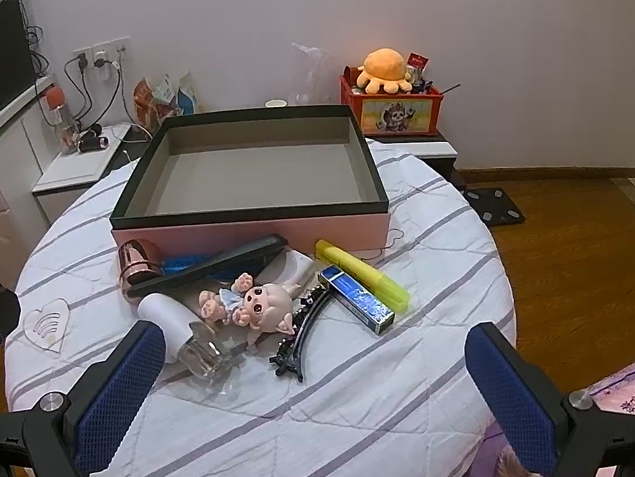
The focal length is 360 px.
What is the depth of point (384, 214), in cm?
34.9
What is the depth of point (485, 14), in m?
1.15
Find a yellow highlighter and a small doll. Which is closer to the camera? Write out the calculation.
Yellow highlighter: pixel (376, 281), depth ≈ 31.1 cm
Small doll: pixel (266, 307), depth ≈ 27.7 cm
Depths: 27.7 < 31.1
Closer to the camera: small doll
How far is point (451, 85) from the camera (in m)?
1.35
